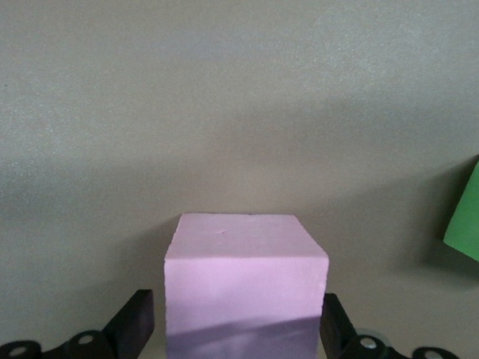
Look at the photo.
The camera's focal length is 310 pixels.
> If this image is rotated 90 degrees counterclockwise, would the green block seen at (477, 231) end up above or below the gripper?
above
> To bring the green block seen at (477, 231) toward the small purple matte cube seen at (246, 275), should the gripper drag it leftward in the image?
yes
